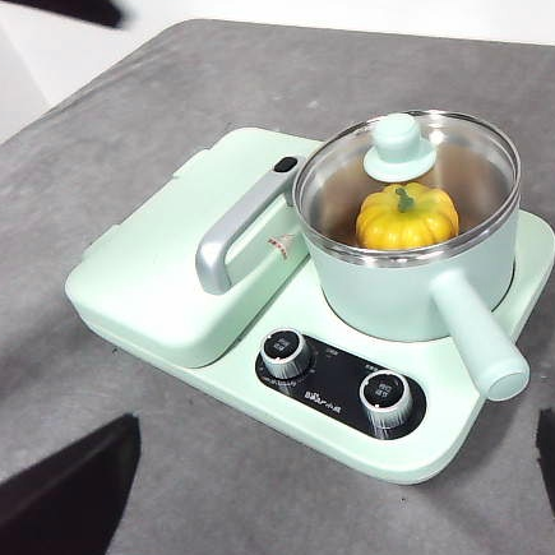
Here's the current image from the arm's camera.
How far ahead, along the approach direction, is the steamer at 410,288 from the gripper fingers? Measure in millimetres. The gripper's remaining advance to be level with the steamer at 410,288 is 245 millimetres.
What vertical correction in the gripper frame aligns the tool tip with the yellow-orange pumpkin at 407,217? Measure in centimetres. For the arm to point straight at the yellow-orange pumpkin at 407,217, its up/down shift in the gripper's frame is 3.1 centimetres down.
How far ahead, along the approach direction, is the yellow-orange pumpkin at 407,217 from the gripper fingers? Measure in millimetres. The gripper's remaining advance to be level with the yellow-orange pumpkin at 407,217 is 318 millimetres.
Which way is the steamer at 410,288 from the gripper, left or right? In this image, the steamer at 410,288 sits on the gripper's right.
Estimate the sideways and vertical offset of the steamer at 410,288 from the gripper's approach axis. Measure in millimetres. To line the gripper up with the steamer at 410,288 in its own frame, it should move 47 millimetres right and 61 millimetres down.
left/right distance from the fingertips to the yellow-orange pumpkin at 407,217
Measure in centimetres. For the fingers to line up with the yellow-orange pumpkin at 407,217, the hand should shift 5.3 centimetres right.
